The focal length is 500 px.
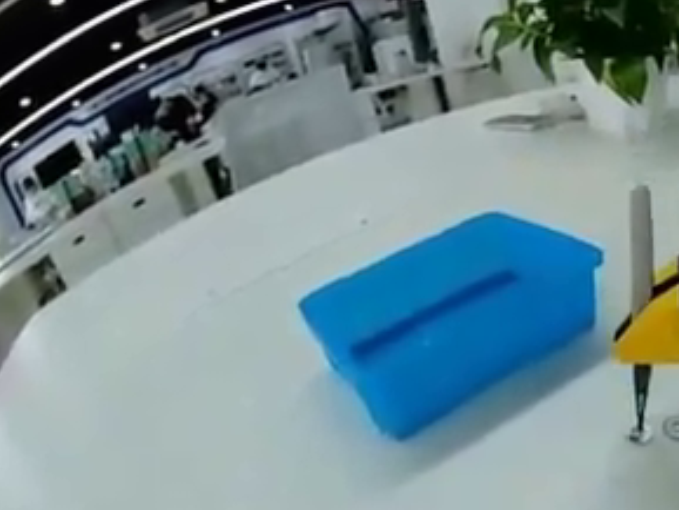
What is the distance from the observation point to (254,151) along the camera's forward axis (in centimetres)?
165.8

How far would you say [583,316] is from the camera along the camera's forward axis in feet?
0.931

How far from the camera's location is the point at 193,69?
4.989 m

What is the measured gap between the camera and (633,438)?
203 millimetres

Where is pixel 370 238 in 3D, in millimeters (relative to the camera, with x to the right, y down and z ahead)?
(34, -18, 561)

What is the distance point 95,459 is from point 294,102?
1.505 metres

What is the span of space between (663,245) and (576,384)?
0.625 feet

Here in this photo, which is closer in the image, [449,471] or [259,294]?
[449,471]

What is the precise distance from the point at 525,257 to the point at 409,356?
16.1 cm

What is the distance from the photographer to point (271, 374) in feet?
1.238

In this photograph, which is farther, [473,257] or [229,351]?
[229,351]

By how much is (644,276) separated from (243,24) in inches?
216.73

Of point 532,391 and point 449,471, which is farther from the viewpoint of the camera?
point 532,391

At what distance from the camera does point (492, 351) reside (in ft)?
0.865

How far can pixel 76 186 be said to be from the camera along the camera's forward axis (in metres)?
4.788

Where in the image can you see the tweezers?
(637,304)

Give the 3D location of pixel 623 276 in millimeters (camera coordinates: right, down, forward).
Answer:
(213, 8, 333)

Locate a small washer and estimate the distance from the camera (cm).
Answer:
(675, 431), 19.6 cm

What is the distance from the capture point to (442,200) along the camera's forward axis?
597 millimetres
